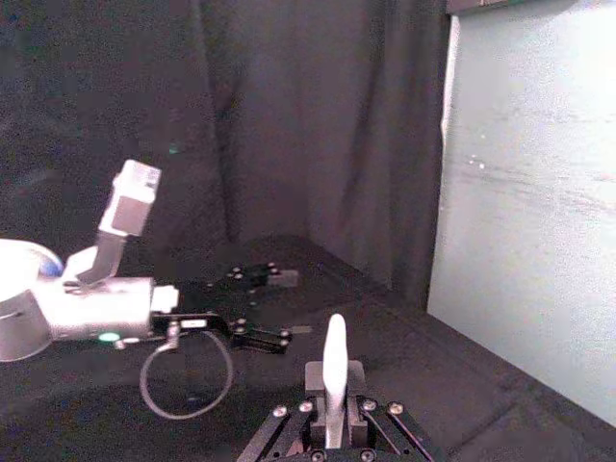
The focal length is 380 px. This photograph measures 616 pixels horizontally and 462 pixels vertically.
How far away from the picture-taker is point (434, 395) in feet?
1.385

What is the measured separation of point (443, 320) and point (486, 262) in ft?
0.689

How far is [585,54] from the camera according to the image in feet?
1.975

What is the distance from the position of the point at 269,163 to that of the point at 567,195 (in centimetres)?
57.0

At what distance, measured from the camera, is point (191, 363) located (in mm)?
473

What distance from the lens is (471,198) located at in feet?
2.716

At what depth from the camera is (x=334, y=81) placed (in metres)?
0.789

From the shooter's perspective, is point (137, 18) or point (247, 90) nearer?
point (137, 18)

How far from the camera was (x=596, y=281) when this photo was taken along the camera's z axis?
643 millimetres

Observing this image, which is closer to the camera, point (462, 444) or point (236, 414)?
point (462, 444)

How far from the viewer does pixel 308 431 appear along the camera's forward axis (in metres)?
0.122

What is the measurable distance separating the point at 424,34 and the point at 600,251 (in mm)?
526

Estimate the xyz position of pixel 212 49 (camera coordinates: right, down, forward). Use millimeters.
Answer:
(-178, -340, 703)

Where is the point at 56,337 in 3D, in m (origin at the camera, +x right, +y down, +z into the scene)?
(-0.225, 0.095, 0.336)

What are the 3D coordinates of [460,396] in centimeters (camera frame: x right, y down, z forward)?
(17.1, 18.4, 42.0)

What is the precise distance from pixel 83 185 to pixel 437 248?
78.8 centimetres

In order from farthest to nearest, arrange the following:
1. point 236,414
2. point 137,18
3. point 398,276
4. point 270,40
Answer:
point 398,276, point 270,40, point 137,18, point 236,414

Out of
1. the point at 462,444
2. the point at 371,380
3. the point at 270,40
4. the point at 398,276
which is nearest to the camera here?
the point at 462,444

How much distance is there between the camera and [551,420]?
1.270ft

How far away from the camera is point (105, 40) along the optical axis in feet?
2.119

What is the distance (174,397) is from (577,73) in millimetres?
765

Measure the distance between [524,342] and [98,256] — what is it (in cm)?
80.2

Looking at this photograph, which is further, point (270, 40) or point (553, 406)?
point (270, 40)
